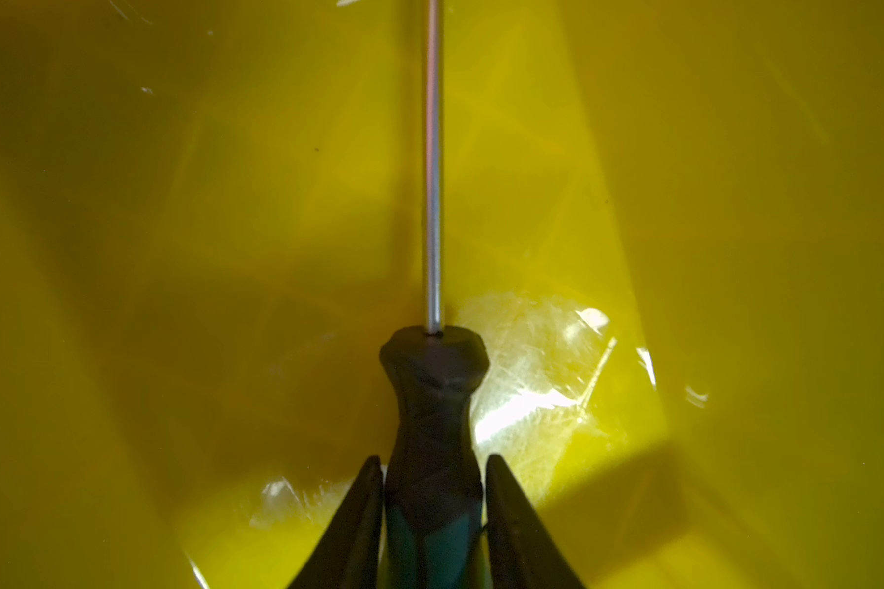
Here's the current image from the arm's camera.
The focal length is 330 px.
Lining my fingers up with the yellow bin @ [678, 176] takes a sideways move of 5.5cm right.
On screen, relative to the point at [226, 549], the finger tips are higher.
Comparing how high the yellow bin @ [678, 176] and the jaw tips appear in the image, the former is higher.
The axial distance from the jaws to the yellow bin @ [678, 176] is 1.5cm.
